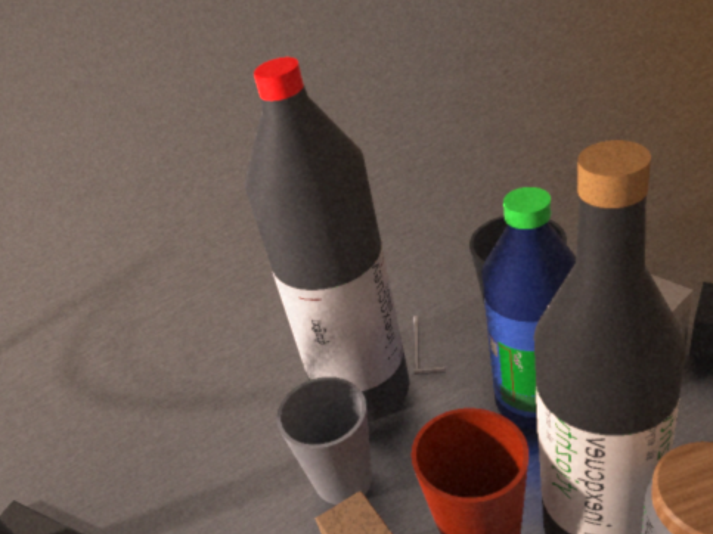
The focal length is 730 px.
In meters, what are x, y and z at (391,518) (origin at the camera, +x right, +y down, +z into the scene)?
(0.026, 0.192, 0.557)

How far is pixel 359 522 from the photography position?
0.479 m

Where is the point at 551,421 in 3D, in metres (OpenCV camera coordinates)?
(0.110, 0.089, 0.429)

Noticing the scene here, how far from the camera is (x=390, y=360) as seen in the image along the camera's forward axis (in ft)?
1.997

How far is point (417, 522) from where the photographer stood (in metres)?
0.551

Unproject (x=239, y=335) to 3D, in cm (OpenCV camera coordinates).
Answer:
(-12.2, 7.2, 75.1)

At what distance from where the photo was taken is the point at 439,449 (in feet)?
1.626

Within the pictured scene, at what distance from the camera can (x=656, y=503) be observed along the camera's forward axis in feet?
1.290

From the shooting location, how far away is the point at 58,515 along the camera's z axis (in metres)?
0.611

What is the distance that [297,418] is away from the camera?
1.858 ft

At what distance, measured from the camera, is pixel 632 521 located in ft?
1.501

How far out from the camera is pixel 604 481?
1.419 ft
